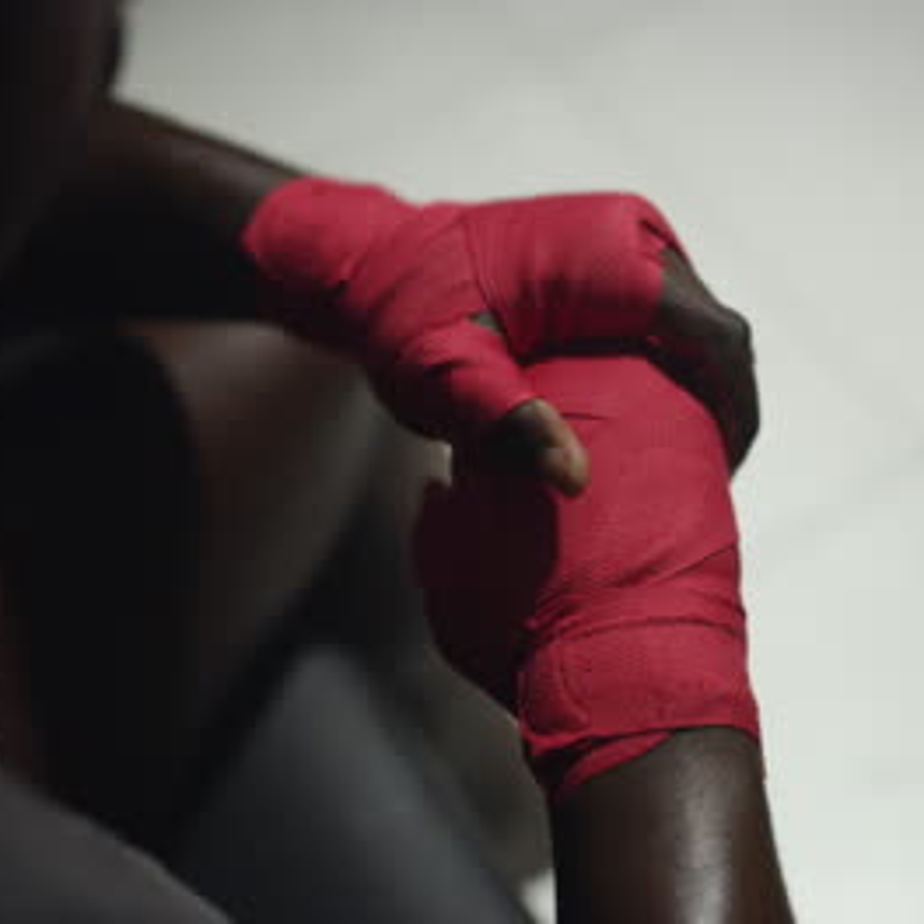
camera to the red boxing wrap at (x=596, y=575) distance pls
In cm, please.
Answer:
47.4
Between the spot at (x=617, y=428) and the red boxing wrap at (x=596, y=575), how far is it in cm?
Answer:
5.6
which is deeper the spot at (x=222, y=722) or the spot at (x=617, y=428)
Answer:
spot at (x=222, y=722)
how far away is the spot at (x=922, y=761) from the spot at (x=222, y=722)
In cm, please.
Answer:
29.5
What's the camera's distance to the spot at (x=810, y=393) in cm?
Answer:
63.5
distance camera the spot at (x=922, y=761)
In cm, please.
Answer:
57.1
